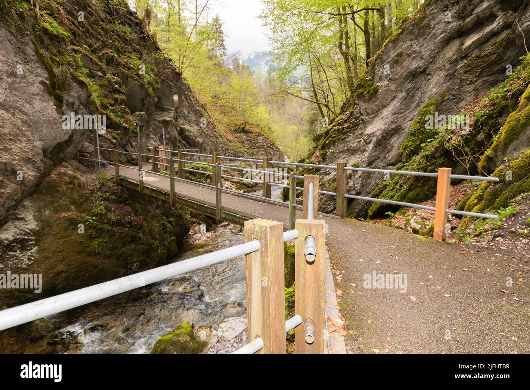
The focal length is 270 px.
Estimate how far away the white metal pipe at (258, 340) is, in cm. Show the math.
Opposite edges: (239, 354), (301, 316)
True size ≈ 36.0 cm
Size in the image = √((301 - 239)² + (354 - 316)²) = 73 px
Depth = focal length × true size / size in the image = 270 × 36.0 / 73 = 133.2 cm
